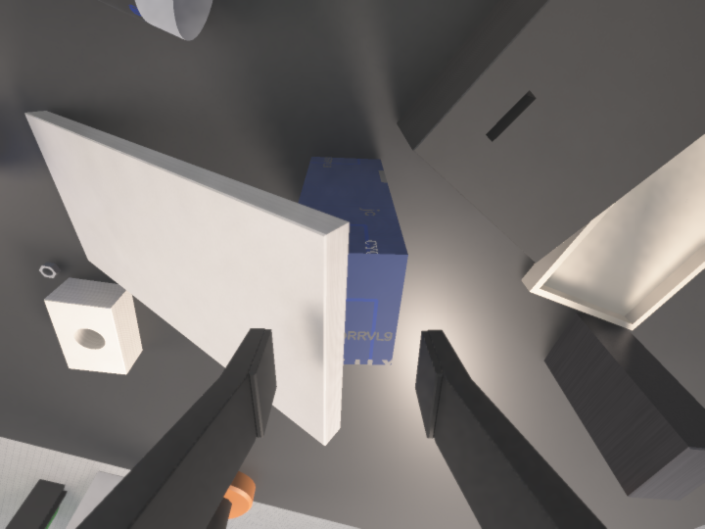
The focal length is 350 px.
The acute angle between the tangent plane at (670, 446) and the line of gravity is 0 degrees.
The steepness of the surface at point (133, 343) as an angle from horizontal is 90 degrees.
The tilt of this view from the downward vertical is 33 degrees.
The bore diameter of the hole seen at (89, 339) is 2.1 centimetres.
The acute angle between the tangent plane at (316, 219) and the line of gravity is 0 degrees.
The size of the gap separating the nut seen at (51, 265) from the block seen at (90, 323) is 0.7 centimetres.
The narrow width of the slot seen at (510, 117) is 0.5 centimetres.
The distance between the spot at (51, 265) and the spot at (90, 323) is 4.9 centimetres.
